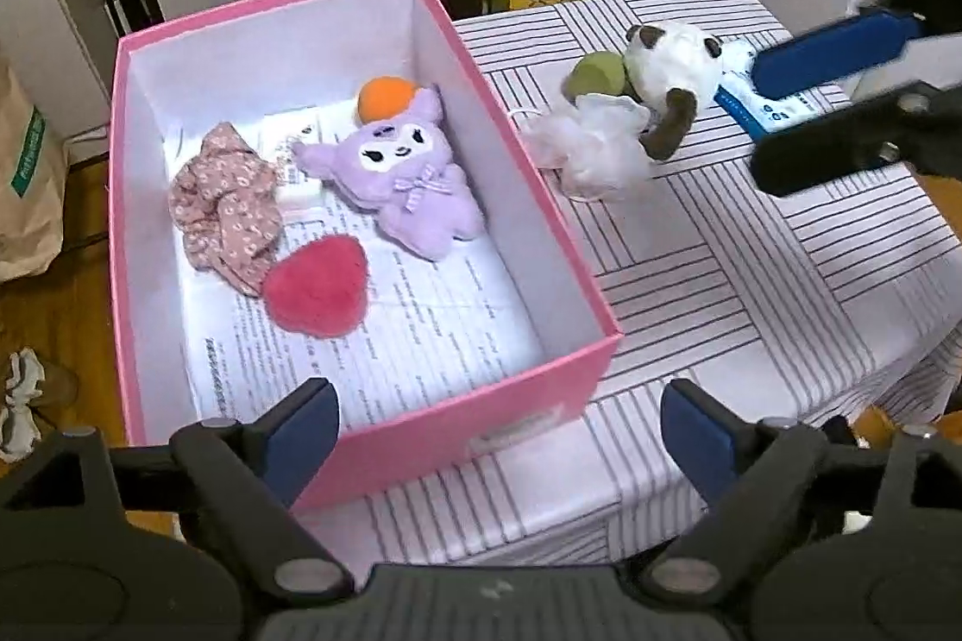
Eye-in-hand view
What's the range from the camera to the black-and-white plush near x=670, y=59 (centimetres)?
About 41.8 cm
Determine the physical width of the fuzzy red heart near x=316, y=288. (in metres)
About 0.057 m
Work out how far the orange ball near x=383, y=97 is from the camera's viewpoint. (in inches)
About 16.3 in
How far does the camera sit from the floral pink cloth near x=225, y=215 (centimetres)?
About 33.2 cm
